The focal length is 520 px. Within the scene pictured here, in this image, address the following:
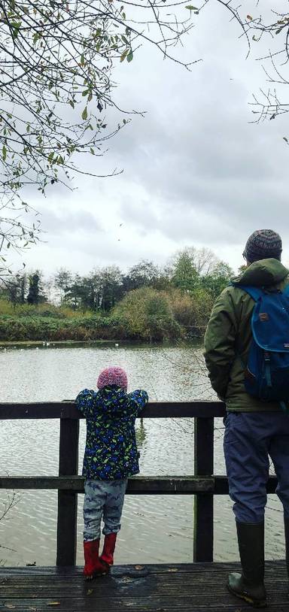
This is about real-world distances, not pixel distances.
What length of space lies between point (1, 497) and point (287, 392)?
673cm

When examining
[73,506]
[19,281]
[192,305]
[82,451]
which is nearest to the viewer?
[73,506]

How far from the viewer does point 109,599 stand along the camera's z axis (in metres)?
2.77

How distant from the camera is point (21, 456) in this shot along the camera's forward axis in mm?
9922

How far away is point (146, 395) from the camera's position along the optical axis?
315 cm

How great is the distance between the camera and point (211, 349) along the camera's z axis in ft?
9.12

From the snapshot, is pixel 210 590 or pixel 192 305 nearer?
pixel 210 590

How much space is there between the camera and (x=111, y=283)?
63.8m

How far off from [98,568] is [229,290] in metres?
1.81

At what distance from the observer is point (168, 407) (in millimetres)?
3213

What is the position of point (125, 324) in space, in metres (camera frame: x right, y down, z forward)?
(-1.65, 1.59, 44.72)

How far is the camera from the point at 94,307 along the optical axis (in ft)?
199

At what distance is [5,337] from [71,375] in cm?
2233

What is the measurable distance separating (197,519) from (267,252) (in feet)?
5.54

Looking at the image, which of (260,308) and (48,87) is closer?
(260,308)

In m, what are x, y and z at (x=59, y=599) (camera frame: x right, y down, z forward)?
(-0.45, 1.56, 2.77)

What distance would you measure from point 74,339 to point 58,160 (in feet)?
136

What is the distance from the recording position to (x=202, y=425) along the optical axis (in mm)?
3254

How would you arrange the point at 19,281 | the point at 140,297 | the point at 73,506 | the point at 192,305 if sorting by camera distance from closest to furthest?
the point at 73,506
the point at 19,281
the point at 192,305
the point at 140,297

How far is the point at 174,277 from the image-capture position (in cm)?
6300

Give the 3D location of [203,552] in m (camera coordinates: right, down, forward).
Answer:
(0.37, 1.56, 3.29)

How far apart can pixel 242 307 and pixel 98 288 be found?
61.4 meters

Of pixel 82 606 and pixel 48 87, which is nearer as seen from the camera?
pixel 82 606
